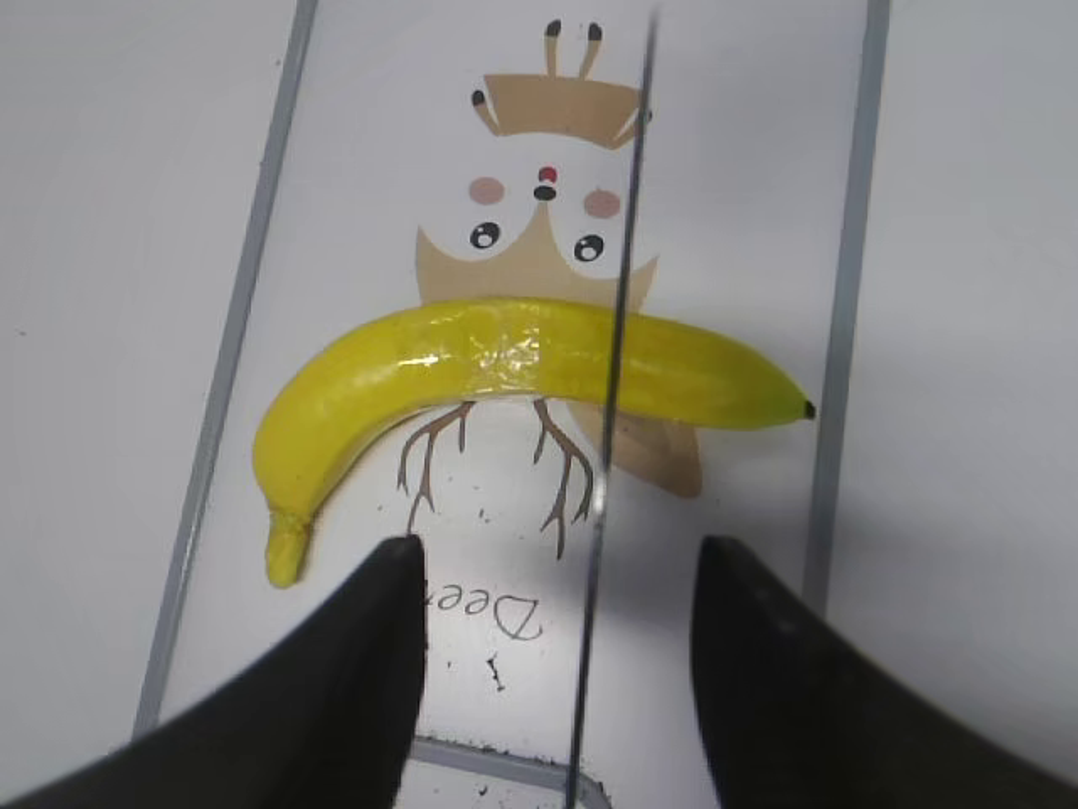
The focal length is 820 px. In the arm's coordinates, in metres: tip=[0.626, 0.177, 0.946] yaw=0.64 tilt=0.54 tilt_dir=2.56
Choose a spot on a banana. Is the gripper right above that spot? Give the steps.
Banana: at (447, 353)
Spot straight below the gripper: (645, 546)
Offset right in the picture: about -0.057 m
Offset up in the picture: about 0.060 m
Picture right, in the arm's axes = (cos(yaw), sin(yaw)) = (cos(0.64), sin(0.64)) = (0.802, 0.597)
Picture up, in the arm's axes = (-sin(yaw), cos(yaw)) = (-0.597, 0.802)
Move = offset right * picture right + offset up * picture up = -0.057 * (0.802, 0.597) + 0.060 * (-0.597, 0.802) = (-0.082, 0.014) m
Goal = tip + move = (0.626, 0.177) + (-0.082, 0.014) = (0.544, 0.191) m
Distance to move = sqrt((-0.082)^2 + 0.014^2) = 0.083 m
Lined up (within 0.02 m)? 0.083 >= 0.02, so no
